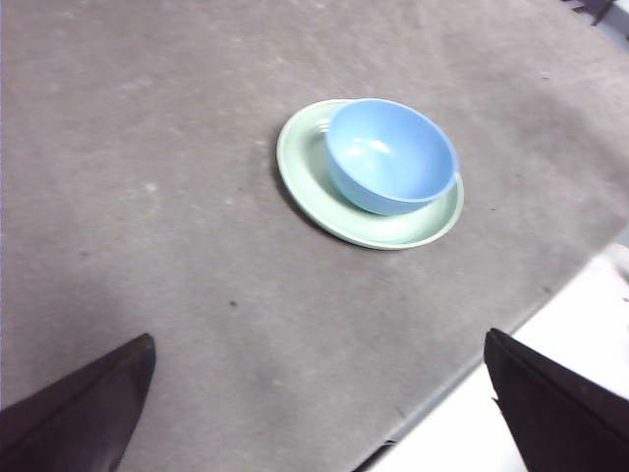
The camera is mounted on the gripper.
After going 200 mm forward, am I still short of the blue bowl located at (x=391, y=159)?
yes
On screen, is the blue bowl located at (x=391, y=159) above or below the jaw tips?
above
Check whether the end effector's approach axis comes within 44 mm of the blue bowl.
no
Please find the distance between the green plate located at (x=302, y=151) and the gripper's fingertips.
372 mm
